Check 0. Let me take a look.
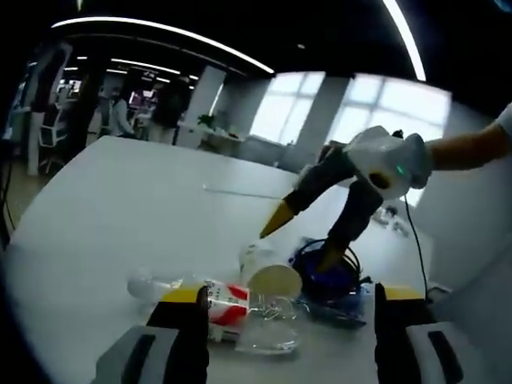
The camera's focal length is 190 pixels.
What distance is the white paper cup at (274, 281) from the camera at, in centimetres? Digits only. 18.2
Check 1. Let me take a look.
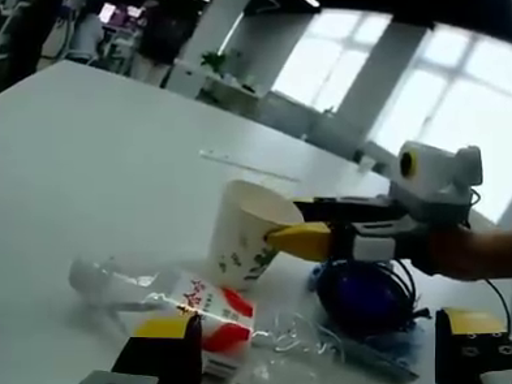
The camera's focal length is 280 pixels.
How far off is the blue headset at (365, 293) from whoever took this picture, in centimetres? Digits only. 26.2
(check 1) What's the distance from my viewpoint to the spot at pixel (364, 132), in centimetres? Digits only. 292.2
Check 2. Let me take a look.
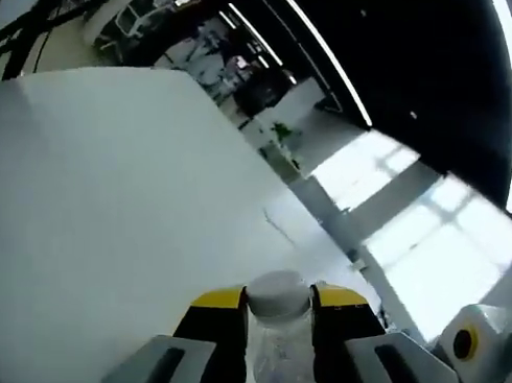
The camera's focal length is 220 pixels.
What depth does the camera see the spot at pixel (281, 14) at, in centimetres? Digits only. 375.4
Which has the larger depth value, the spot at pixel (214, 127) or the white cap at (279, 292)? spot at pixel (214, 127)
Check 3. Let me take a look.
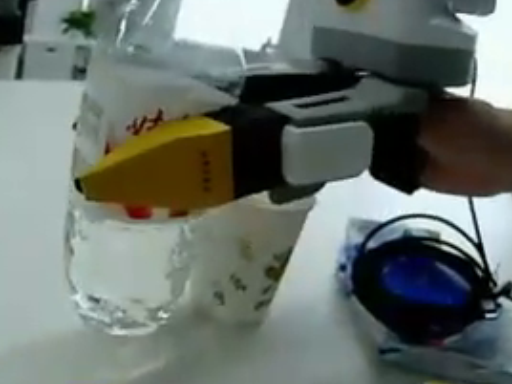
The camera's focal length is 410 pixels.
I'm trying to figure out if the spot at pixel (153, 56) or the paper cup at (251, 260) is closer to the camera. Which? spot at pixel (153, 56)
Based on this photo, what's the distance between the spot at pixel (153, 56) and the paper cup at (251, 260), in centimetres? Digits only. 12.1
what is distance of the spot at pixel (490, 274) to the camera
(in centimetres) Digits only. 26.4
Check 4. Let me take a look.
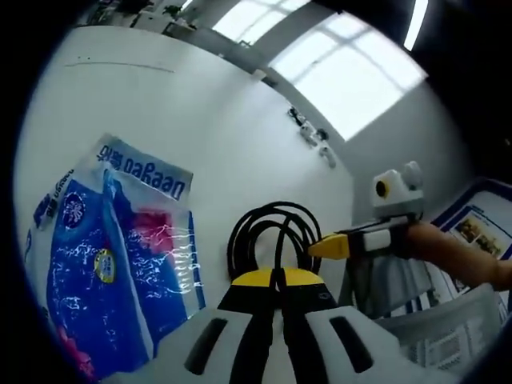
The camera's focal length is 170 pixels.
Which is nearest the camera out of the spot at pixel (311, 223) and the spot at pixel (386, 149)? spot at pixel (311, 223)
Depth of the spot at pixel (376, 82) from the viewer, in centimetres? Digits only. 152.7
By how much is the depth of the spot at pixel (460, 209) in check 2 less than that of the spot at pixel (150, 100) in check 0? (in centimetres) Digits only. 78.8
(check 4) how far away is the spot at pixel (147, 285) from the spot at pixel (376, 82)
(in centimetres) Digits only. 254.8
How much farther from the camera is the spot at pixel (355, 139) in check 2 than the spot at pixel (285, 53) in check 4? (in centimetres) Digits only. 240.7
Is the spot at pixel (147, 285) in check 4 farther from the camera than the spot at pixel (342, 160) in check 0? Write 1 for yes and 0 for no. 0
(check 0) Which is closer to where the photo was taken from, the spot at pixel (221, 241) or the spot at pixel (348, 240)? spot at pixel (348, 240)
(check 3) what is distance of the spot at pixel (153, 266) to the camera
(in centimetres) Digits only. 15.2
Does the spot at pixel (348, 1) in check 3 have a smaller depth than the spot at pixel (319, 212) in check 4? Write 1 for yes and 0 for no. 1
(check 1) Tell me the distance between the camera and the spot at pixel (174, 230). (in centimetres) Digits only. 28.0
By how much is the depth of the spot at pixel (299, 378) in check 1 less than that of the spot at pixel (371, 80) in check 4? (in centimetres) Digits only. 138.0
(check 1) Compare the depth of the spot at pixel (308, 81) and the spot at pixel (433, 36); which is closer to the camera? spot at pixel (433, 36)
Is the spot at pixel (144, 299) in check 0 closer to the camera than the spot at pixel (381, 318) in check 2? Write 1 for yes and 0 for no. 1
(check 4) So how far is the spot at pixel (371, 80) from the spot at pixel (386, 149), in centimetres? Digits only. 95.2
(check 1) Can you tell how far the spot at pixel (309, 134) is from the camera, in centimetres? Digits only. 252.4
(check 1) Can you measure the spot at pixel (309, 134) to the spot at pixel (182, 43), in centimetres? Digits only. 148.2
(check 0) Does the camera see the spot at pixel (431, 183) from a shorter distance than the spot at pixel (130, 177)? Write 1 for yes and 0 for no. 0
